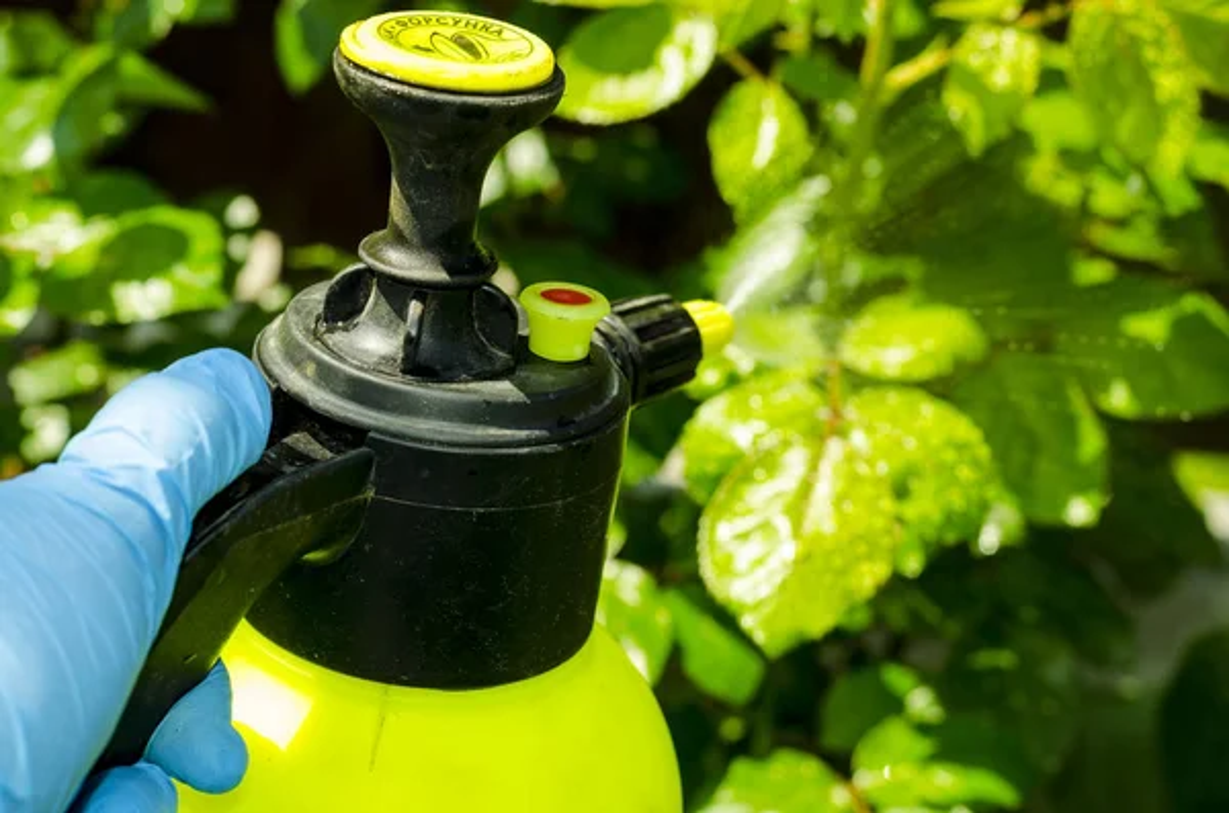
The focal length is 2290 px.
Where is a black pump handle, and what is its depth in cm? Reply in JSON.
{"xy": [242, 572], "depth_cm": 45.7}
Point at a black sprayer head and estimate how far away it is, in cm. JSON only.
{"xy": [427, 412], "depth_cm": 46.1}
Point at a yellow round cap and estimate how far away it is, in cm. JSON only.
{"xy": [449, 52], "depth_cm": 45.7}
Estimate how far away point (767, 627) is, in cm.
61.6
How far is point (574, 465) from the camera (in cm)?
47.6
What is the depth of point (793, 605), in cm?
62.0
